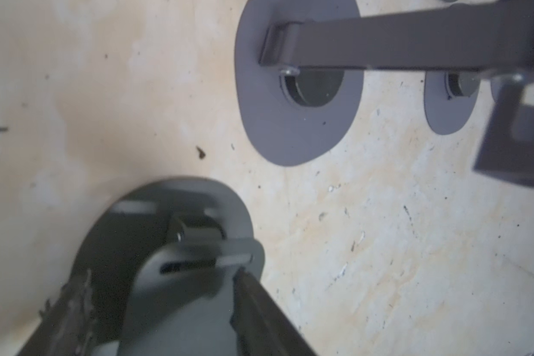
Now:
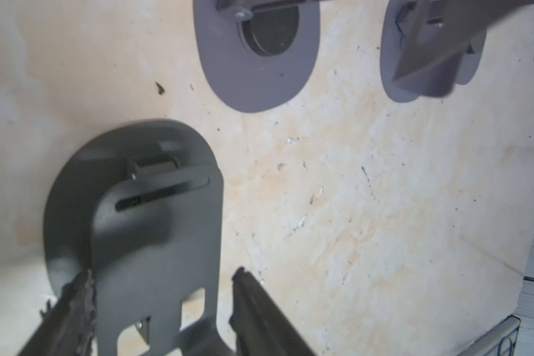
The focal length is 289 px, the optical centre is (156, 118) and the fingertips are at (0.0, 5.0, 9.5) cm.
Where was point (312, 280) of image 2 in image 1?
[352, 328]
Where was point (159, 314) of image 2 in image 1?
out of view
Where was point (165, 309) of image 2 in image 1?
out of view
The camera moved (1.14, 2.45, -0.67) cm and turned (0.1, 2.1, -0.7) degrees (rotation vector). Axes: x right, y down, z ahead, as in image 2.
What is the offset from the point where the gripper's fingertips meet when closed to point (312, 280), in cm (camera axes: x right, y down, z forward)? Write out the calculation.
In image 1: (352, 328)
Lens distortion: small
With the camera's turn undone = (352, 328) rotated by (-0.1, -2.1, 0.7) degrees = (335, 326)
Shift in y = 326 − 280 = 46 px
Pixels from centre = 326 − 118 = 208 px
Depth = (focal length × move down − pixels from centre × move ahead) ÷ shift = (289 × 2.45 − 208 × (-0.67)) ÷ 46 = (708.05 − (-139.36)) ÷ 46 = 847.41 ÷ 46 = 18.4 cm
Right of the camera ≈ 9.9 cm
Down from the camera ≈ 9.6 cm
From the fingertips = (right, down, depth) − fingertips = (9.9, 9.6, 18.4) − (0.0, 5.0, 9.5) = (9.9, 4.6, 8.9) cm
Between the fingers? no
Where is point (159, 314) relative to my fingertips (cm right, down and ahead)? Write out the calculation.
In image 1: out of view, so can't triangulate
Estimated depth ≈ 11.0 cm
Right of the camera ≈ 0.1 cm
Down from the camera ≈ 7.0 cm
From the fingertips = (right, down, depth) − fingertips = (0.1, 7.0, 11.0) − (0.0, 5.0, 9.5) = (0.1, 2.0, 1.5) cm
Between the fingers? no
